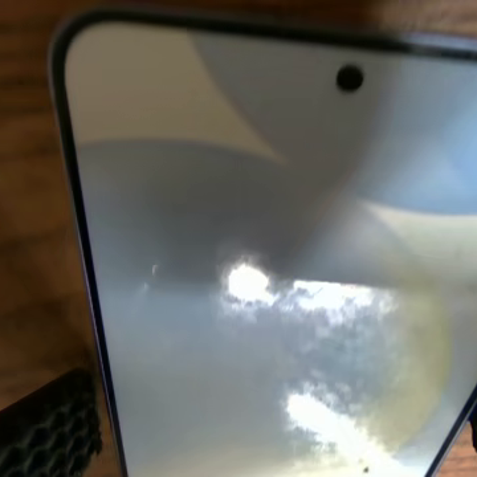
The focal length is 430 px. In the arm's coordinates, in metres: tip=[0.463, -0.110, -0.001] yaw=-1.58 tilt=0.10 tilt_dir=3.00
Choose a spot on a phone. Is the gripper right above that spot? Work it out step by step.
Phone: at (334, 180)
Spot straight below the gripper: (268, 391)
Error right in the picture ≈ 0.010 m
Error up in the picture ≈ 0.052 m
Picture right, in the arm's axes = (cos(yaw), sin(yaw)) = (cos(-1.58), sin(-1.58)) = (-0.009, -1.000)
Picture up, in the arm's axes = (-sin(yaw), cos(yaw)) = (1.000, -0.009)
Move = error right * picture right + error up * picture up = 0.010 * (-0.009, -1.000) + 0.052 * (1.000, -0.009) = (0.052, -0.010) m
Target = tip + move = (0.463, -0.110) + (0.052, -0.010) = (0.515, -0.120) m
Length of the move = sqrt(0.052^2 + (-0.010)^2) = 0.053 m
Lined up (within 0.02 m)? 0.053 >= 0.02, so no
